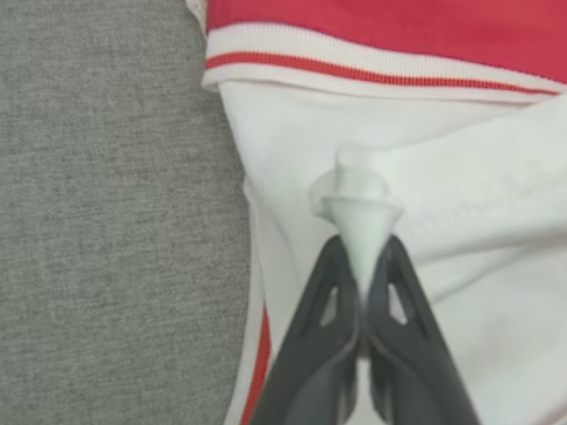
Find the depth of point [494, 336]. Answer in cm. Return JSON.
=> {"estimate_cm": 15.6}
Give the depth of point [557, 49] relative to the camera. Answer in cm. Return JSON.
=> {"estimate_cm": 18.2}
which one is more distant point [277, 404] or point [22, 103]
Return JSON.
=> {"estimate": "point [22, 103]"}
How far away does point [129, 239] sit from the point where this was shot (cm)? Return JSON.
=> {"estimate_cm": 16.7}
